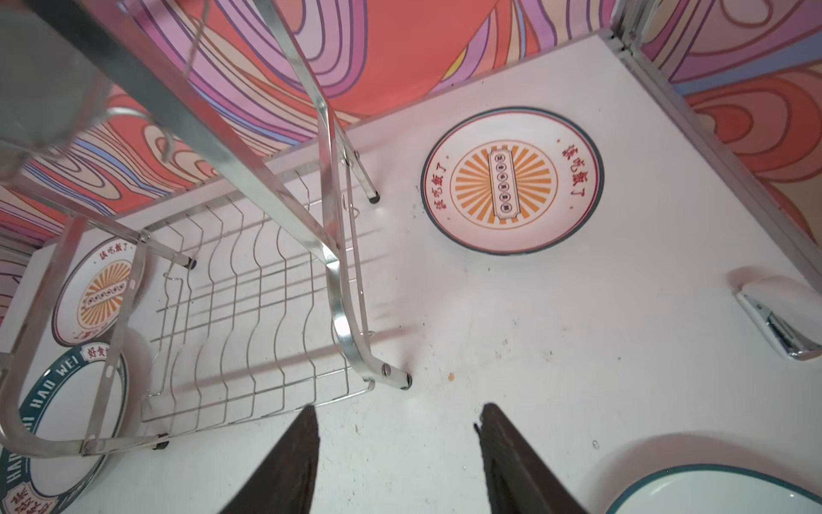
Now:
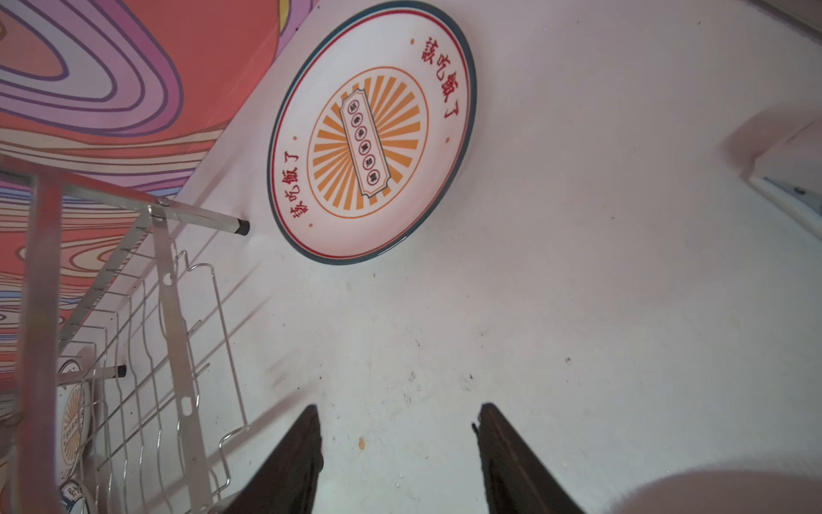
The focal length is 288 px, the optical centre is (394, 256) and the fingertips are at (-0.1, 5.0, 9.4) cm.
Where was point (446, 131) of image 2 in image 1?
[571, 202]
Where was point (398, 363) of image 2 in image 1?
[496, 330]
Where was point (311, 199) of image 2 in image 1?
[449, 201]
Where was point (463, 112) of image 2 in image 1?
[588, 196]
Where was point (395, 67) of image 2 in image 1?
[539, 149]
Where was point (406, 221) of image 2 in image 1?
[529, 244]
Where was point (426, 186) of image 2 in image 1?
[549, 228]
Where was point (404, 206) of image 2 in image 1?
[528, 234]
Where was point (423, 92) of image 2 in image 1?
[557, 173]
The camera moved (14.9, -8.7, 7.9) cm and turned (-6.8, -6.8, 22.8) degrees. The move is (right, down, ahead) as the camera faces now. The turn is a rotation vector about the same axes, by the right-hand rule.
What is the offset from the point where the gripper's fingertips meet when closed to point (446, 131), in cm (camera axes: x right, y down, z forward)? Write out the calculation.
Same point in image 1: (571, 202)
Lens distortion: small
Without the rotation = (571, 202) rotated by (6.8, 6.8, -22.8) degrees = (583, 79)
Disparity in x = 583 − 446 = 137 px
Pixels from centre = 583 − 394 = 189 px
Depth = (focal length × move right − pixels from centre × move ahead) / disparity = (288 × 14.9 − 189 × 7.9) / 137 = (4291.2 − 1493.1) / 137 = 2798.1 / 137 = 20.4 cm
Right of the camera ≈ 3.7 cm
Down from the camera ≈ -8.3 cm
Offset = (right, down, depth) − fingertips = (3.7, -8.3, 20.4) − (-0.1, 5.0, 9.4) = (3.8, -13.3, 11.0) cm
Between the fingers? no
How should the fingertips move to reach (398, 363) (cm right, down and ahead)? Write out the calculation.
Same point in image 1: (496, 330)
Lens distortion: small
Without the rotation = (496, 330) rotated by (6.8, 6.8, -22.8) degrees = (549, 245)
Disparity in x = 549 − 398 = 151 px
Pixels from centre = 549 − 394 = 155 px
Depth = (focal length × move right − pixels from centre × move ahead) / disparity = (288 × 14.9 − 155 × 7.9) / 151 = (4291.2 − 1224.5) / 151 = 3066.7 / 151 = 20.3 cm
Right of the camera ≈ 0.3 cm
Down from the camera ≈ 7.0 cm
Offset = (right, down, depth) − fingertips = (0.3, 7.0, 20.3) − (-0.1, 5.0, 9.4) = (0.4, 2.0, 10.9) cm
Between the fingers? no
